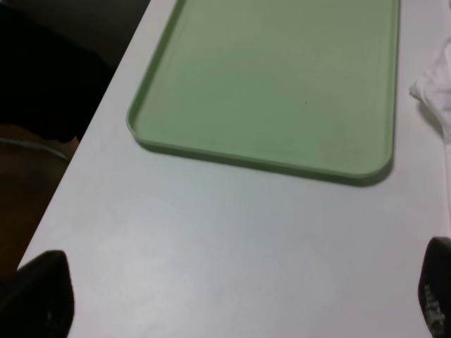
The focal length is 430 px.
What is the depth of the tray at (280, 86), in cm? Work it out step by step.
True size ≈ 23.9 cm
Edge pixels: (142, 80), (394, 90)
Apparent size = √((394 - 142)² + (90 - 80)²) = 252 px
Depth = focal length · true size / apparent size = 430 · 23.9 / 252 = 40.8 cm
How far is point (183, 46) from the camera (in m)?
0.451
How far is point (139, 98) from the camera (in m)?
0.415
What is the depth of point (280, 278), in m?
0.324
